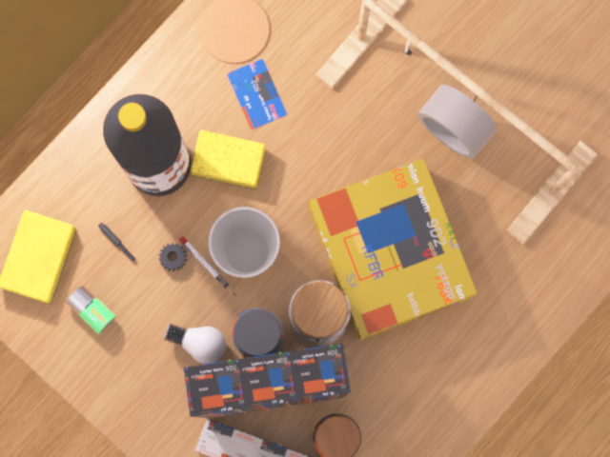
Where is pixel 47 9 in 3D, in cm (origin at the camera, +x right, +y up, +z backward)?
(-40.9, 34.7, -229.7)

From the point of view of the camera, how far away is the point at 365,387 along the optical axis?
1.924m

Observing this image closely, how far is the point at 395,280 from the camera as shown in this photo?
1881mm

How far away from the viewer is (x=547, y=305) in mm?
1939

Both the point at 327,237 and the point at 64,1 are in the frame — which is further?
the point at 64,1

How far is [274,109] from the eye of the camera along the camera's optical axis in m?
1.974

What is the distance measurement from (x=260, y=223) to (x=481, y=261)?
305 millimetres

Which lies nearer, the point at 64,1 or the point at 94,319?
the point at 94,319

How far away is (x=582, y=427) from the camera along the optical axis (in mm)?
2516

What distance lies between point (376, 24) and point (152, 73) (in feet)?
1.029

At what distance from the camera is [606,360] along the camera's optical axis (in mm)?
2532

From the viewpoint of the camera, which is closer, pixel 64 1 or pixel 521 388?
pixel 521 388

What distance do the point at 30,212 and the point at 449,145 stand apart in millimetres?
564

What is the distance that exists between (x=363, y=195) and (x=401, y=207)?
0.052 m

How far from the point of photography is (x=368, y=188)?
6.224ft

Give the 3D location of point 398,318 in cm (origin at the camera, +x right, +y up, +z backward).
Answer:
(12.1, -11.7, -187.4)

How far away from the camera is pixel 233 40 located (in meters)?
1.984
